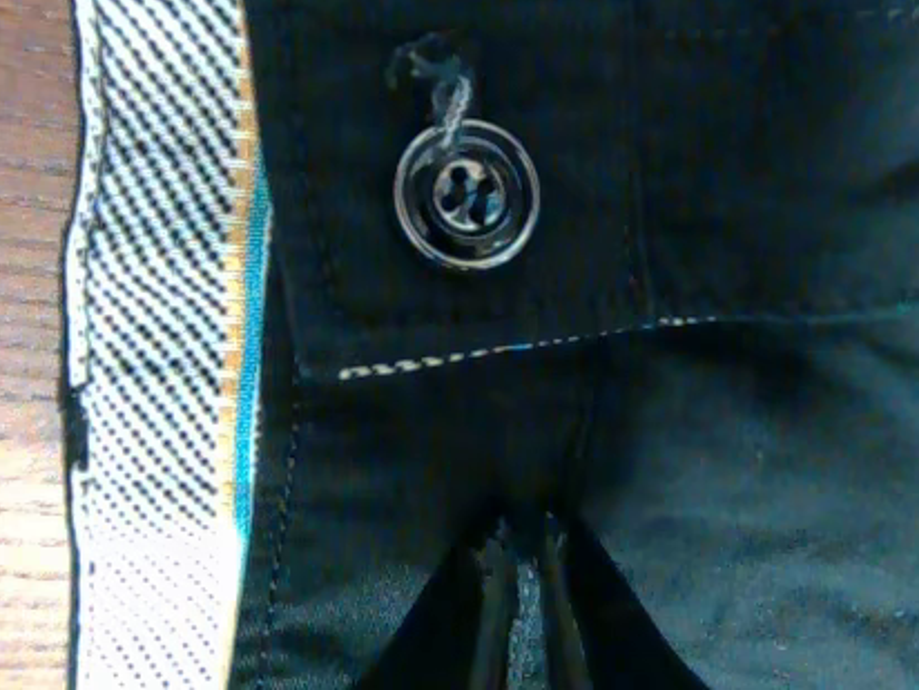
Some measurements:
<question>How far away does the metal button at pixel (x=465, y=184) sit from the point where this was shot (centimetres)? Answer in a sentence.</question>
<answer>The metal button at pixel (x=465, y=184) appears at a camera distance of 8.7 cm.</answer>
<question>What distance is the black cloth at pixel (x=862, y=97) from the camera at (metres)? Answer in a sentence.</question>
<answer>The depth of the black cloth at pixel (x=862, y=97) is 0.096 m.</answer>
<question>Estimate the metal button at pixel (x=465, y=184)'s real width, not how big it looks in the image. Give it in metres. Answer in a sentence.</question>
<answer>The physical width of the metal button at pixel (x=465, y=184) comes out to 0.017 m.</answer>
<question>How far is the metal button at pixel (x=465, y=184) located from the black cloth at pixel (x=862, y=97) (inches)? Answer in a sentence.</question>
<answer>As the crow flies, the metal button at pixel (x=465, y=184) to the black cloth at pixel (x=862, y=97) is 2.1 in.</answer>
